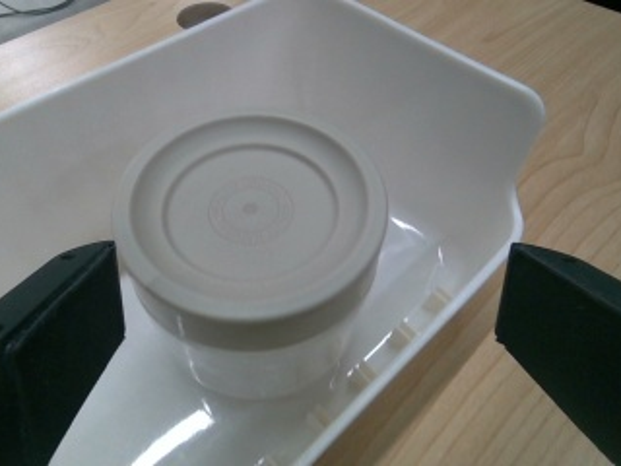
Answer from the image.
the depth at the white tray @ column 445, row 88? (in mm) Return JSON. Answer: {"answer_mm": 175}
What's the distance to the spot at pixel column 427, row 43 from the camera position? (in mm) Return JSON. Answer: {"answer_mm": 169}
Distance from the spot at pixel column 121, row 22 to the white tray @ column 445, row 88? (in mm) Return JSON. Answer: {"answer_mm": 302}
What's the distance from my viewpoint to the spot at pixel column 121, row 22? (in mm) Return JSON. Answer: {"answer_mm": 345}
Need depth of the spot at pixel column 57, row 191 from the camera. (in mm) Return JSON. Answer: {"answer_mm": 162}
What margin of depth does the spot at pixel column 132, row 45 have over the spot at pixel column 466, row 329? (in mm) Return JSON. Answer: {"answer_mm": 126}
